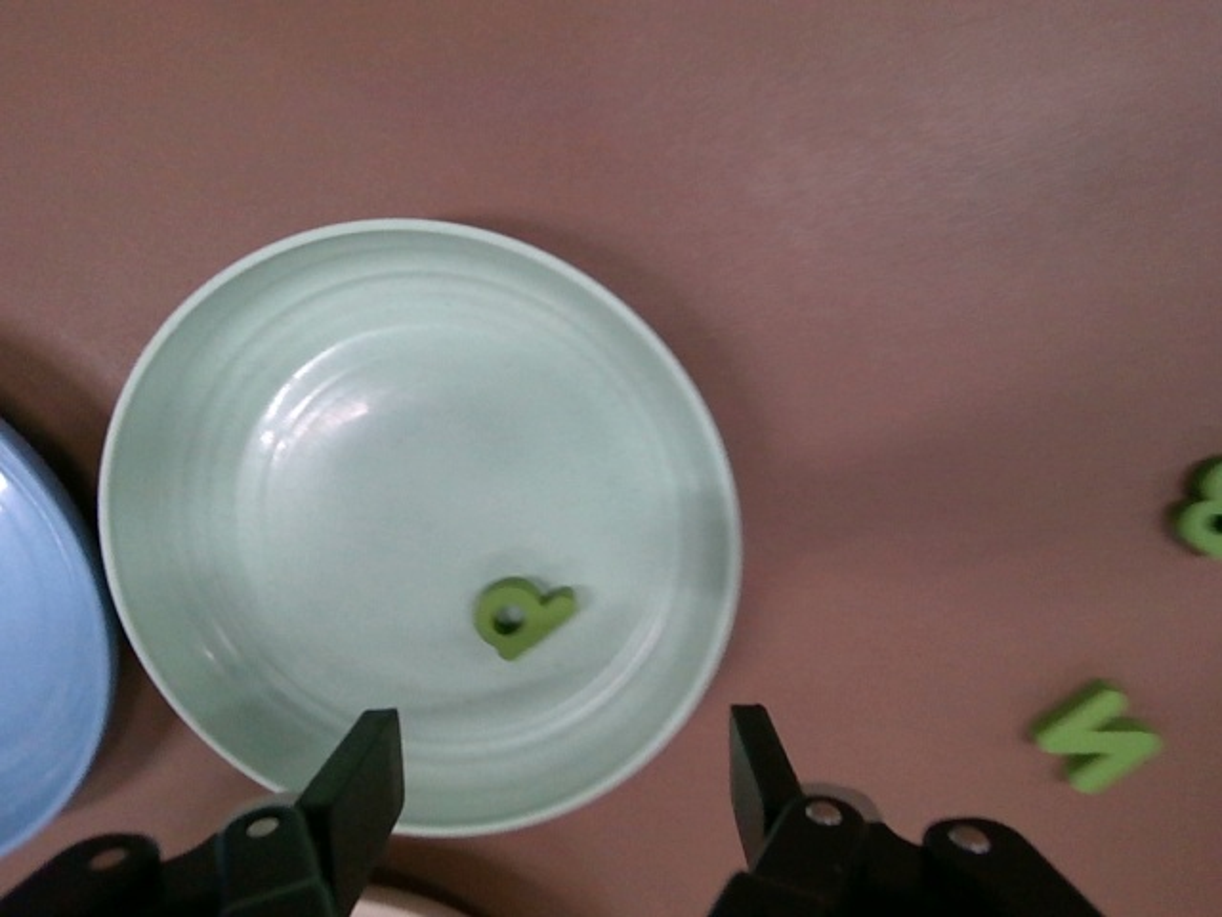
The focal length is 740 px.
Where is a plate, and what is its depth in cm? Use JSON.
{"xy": [392, 419], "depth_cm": 24.2}
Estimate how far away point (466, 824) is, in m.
0.246
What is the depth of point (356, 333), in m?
0.234
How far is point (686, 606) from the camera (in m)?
0.238
